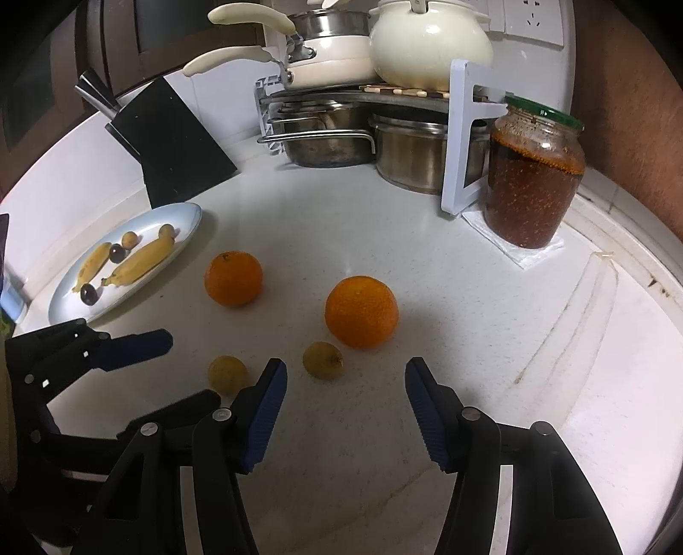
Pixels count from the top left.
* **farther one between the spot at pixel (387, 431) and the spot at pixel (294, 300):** spot at pixel (294, 300)
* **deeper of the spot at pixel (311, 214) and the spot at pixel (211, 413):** spot at pixel (311, 214)
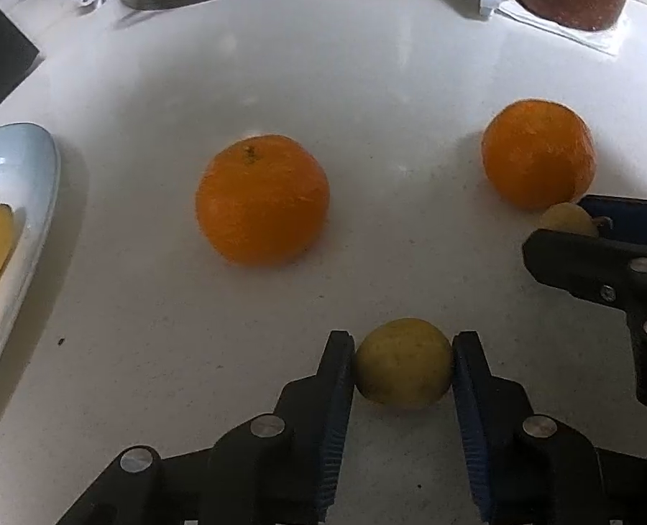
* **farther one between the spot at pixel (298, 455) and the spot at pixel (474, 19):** spot at pixel (474, 19)
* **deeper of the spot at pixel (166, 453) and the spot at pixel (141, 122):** spot at pixel (141, 122)
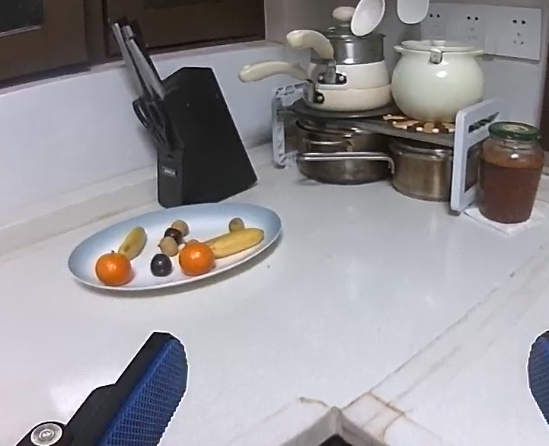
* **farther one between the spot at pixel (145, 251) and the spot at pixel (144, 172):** spot at pixel (144, 172)
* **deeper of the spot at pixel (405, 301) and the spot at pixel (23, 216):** spot at pixel (23, 216)
